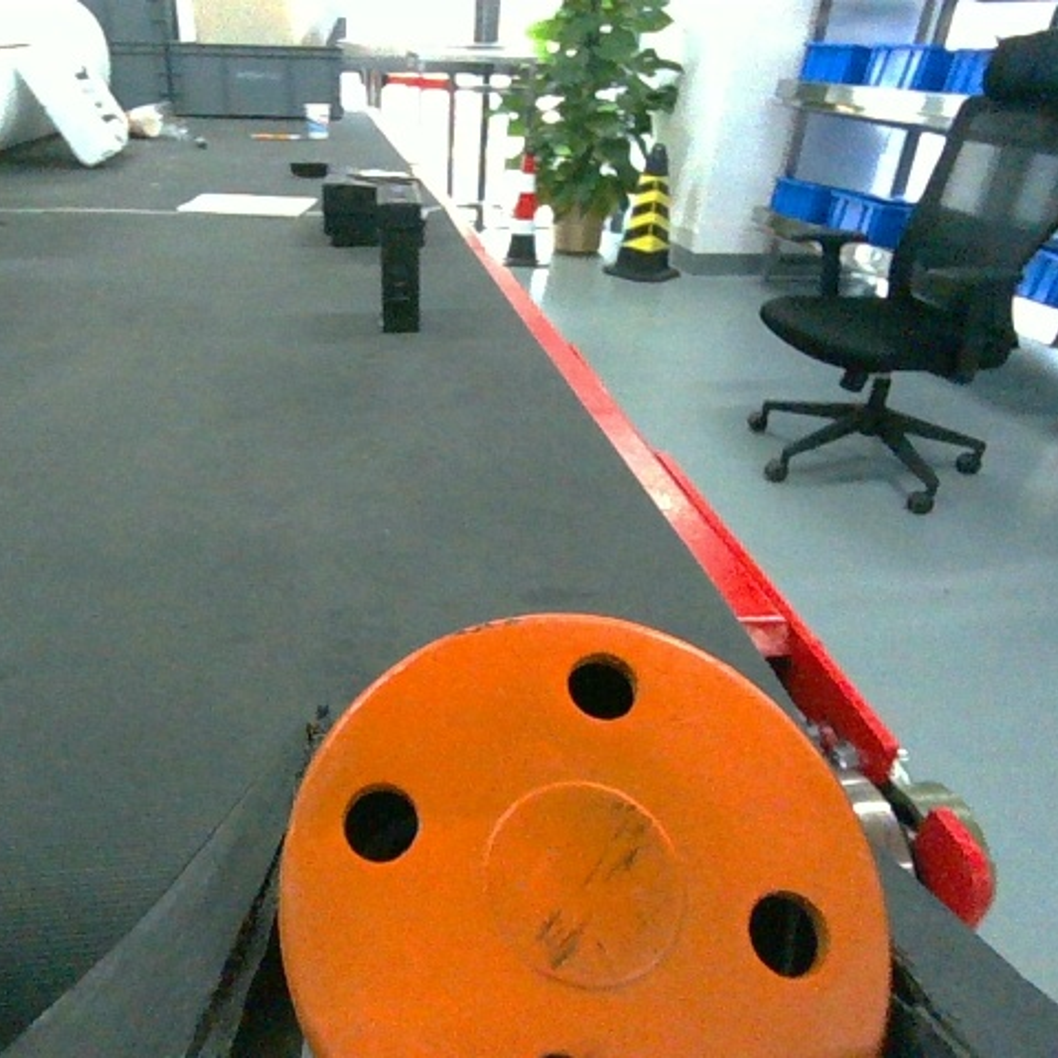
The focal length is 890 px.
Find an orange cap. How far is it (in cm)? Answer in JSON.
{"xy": [583, 851], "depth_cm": 6.4}
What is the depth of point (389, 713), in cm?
6.9
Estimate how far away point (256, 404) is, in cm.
76.9
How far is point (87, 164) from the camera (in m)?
1.845
